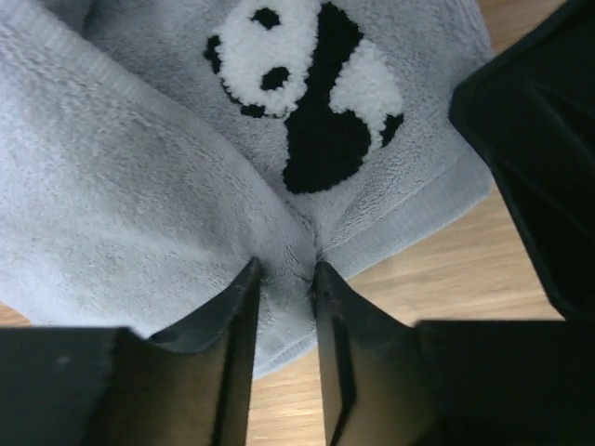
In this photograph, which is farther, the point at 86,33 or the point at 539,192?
the point at 86,33

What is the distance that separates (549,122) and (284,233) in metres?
0.083

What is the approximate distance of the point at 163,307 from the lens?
146mm

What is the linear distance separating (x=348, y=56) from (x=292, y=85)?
0.063 ft

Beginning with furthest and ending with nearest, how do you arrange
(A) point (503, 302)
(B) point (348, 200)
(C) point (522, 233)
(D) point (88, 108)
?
(A) point (503, 302), (B) point (348, 200), (D) point (88, 108), (C) point (522, 233)

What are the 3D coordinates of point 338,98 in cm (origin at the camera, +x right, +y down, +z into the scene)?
(1.3, -4.0, 11.6)

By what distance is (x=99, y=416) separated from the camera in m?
0.030

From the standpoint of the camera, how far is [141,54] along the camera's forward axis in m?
0.114

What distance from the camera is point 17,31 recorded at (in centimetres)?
9.5

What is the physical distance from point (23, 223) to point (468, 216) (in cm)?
16.5

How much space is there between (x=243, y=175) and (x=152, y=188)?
0.031 metres

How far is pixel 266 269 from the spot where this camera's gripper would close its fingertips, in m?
0.017

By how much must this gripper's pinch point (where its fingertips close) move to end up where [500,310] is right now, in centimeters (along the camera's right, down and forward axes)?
(9.0, 1.8, 0.5)

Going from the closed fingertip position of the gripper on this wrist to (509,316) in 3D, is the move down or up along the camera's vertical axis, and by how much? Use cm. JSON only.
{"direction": "down", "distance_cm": 2.1}

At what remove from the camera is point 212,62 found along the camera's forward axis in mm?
114

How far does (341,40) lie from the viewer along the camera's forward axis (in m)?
0.110

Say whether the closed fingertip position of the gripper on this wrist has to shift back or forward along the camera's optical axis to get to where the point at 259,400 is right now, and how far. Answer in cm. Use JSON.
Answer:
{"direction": "forward", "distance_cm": 4.0}

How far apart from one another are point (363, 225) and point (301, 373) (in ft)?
0.290

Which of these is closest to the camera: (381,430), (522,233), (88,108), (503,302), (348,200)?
(381,430)

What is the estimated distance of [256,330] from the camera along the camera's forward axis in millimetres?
119

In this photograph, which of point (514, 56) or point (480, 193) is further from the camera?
point (480, 193)

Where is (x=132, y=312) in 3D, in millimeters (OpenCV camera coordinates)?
(-67, 35, 147)

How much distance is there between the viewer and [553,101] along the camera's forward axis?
78 mm

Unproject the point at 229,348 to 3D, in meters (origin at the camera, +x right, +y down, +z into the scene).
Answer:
(-0.014, 0.024, 0.072)

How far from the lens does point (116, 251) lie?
137mm
